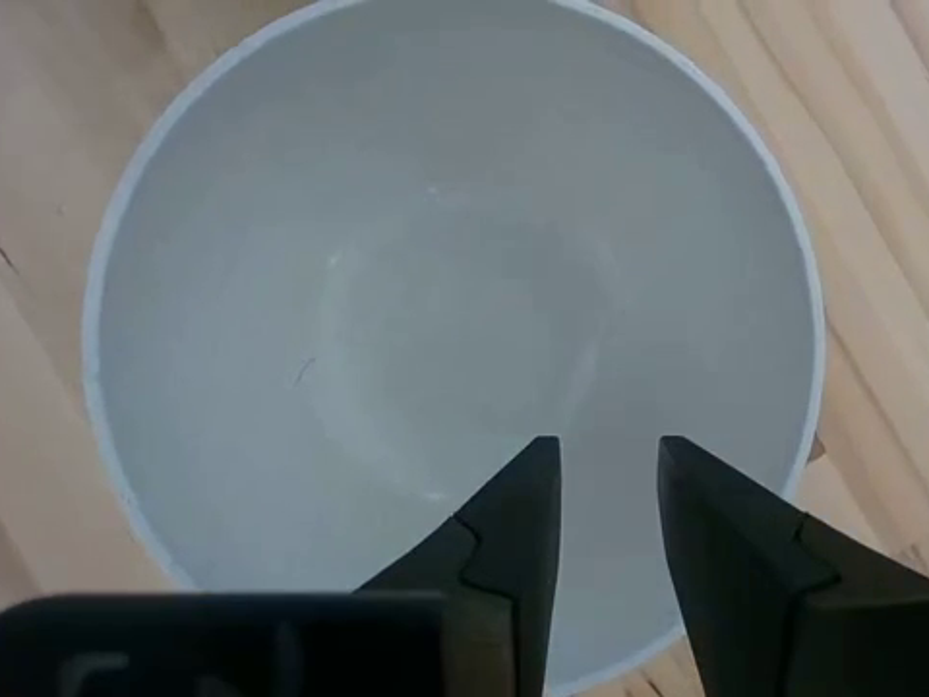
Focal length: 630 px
For a straight-on approach to the white bowl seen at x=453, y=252, shift the end effector 0.048 m left and 0.011 m up.
The gripper's remaining advance to be level with the white bowl is 0.126 m.
